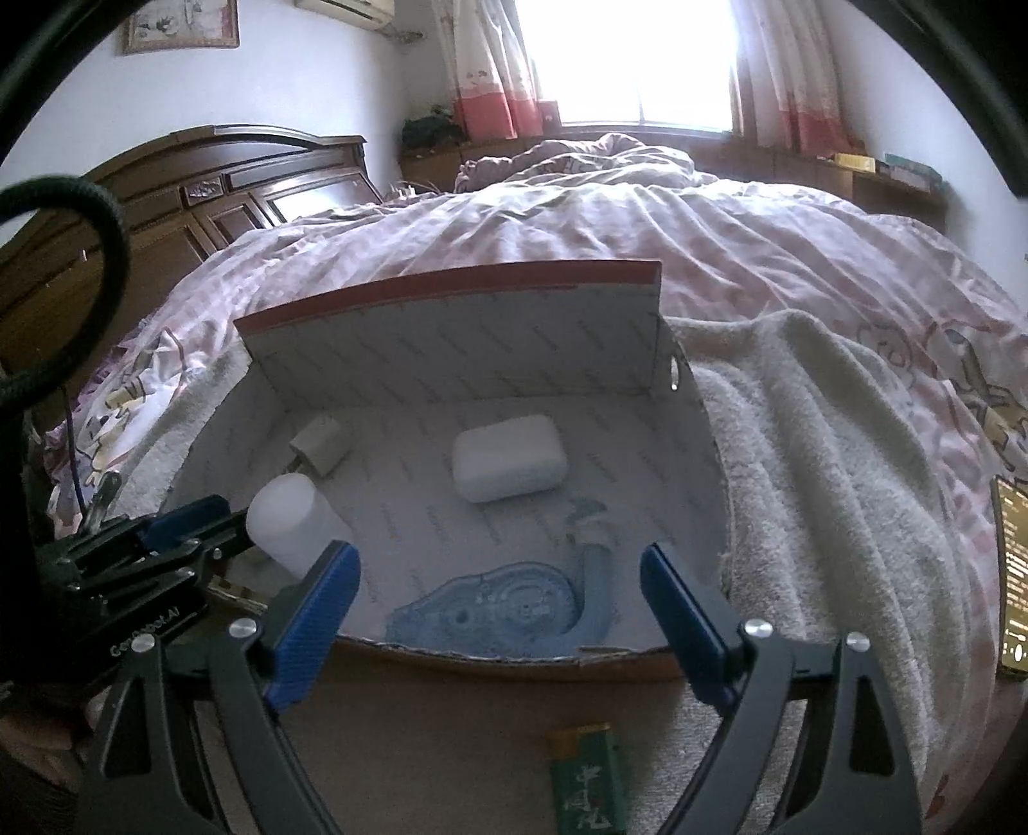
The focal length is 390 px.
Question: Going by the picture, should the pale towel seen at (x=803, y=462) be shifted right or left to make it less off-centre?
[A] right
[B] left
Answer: [B]

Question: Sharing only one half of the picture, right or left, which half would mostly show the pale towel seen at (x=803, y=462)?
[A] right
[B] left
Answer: [A]

